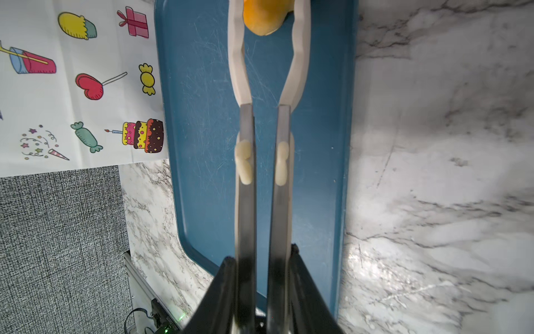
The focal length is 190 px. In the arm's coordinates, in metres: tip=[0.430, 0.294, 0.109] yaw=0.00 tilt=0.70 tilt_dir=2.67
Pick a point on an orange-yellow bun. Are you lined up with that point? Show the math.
Orange-yellow bun: pixel (264, 17)
Where the gripper would land if lowered vertically: (323, 209)
Error right in the image ≈ -0.042 m
Error up in the image ≈ 0.144 m
Image right, in the arm's axes = (cos(yaw), sin(yaw)) = (cos(0.00), sin(0.00)) = (1.000, 0.000)
Image up, in the arm's axes = (-sin(yaw), cos(yaw)) = (0.000, 1.000)
Move = error right × image right + error up × image up = -0.042 × (1.000, 0.000) + 0.144 × (0.000, 1.000) = (-0.042, 0.144) m
Target = tip + move = (0.430, 0.294) + (-0.042, 0.144) = (0.388, 0.438) m
Length of the move = √((-0.042)² + 0.144²) = 0.150 m
Lined up (within 0.02 m)? 0.150 ≥ 0.02, so no
